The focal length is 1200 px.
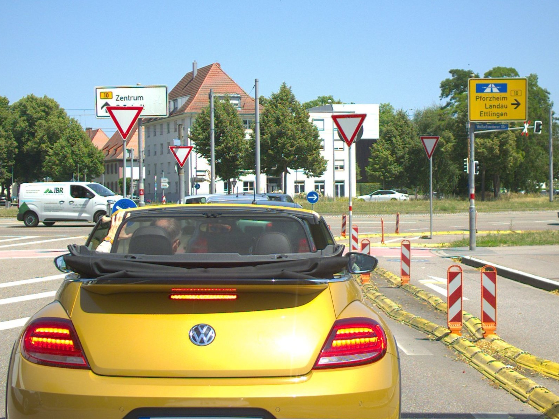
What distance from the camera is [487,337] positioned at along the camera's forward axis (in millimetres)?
12485

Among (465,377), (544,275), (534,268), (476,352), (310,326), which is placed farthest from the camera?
(534,268)

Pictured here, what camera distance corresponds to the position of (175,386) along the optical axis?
4.90 metres

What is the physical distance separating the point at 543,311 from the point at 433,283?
16.1 ft

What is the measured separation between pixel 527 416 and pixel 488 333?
170 inches

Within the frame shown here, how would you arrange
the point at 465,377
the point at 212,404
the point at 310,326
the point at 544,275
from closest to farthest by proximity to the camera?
the point at 212,404 → the point at 310,326 → the point at 465,377 → the point at 544,275

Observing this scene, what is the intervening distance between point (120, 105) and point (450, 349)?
64.7ft

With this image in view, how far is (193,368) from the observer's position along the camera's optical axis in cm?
494

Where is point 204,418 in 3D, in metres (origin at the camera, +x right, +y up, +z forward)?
(-0.30, -0.83, 4.80)

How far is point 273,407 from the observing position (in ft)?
16.0

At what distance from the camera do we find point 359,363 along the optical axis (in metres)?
5.12

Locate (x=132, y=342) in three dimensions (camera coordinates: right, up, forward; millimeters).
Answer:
(-628, -563, 5114)

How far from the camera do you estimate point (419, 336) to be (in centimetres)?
1206

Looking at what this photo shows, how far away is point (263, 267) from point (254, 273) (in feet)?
0.21

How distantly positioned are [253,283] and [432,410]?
11.3 feet

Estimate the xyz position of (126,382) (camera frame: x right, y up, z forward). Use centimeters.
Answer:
(-62, -70, 487)

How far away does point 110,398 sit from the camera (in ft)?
16.1

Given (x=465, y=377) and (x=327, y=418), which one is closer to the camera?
(x=327, y=418)

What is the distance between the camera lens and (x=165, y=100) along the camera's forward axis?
99.6 ft

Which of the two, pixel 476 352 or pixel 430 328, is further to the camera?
pixel 430 328

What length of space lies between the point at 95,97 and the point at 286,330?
1022 inches

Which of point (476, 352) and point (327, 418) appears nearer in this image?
point (327, 418)

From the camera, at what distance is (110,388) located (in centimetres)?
493
